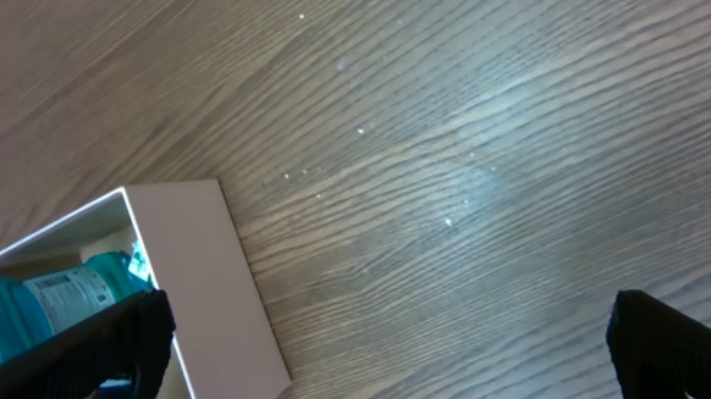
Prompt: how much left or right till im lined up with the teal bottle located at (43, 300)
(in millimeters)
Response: Roughly 263 mm to the left.

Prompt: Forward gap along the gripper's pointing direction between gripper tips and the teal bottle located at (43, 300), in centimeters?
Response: Around 20.1 cm to go.

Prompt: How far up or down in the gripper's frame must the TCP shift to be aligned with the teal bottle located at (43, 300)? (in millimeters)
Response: Shift 184 mm down.

